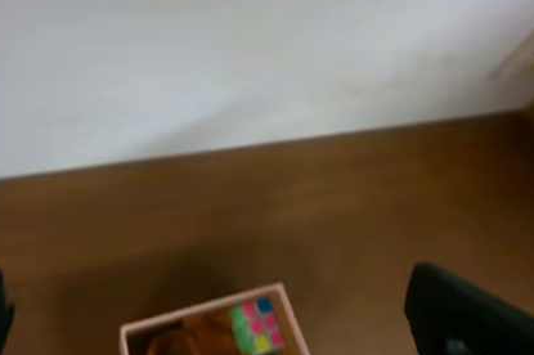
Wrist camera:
What's the depth of the box at <149, 328> in this frame? Roughly is fine. Reply in plain English. About 44 centimetres from the camera.
how much sideways and how much vertical for the gripper to target the box at <149, 328>
Roughly is fine. Reply in plain English. Shift 7 centimetres to the left and 30 centimetres down.
